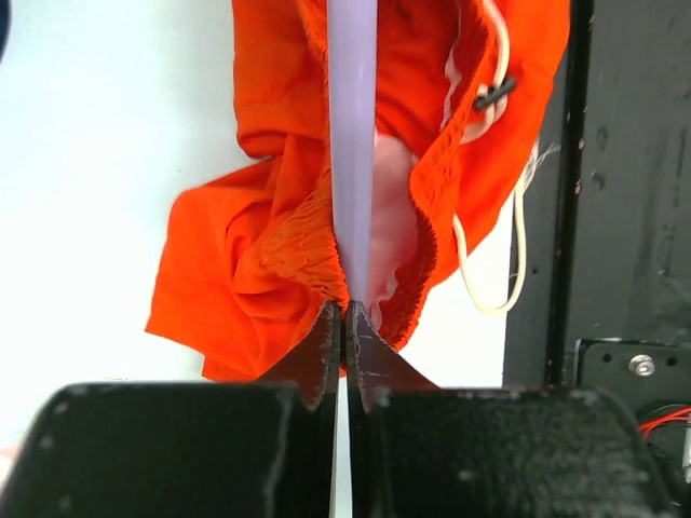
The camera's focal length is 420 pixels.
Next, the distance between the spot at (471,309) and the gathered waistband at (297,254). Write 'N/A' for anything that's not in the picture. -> approximately 18.5 cm
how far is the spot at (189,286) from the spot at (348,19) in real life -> approximately 20.5 cm
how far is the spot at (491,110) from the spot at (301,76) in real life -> approximately 11.3 cm
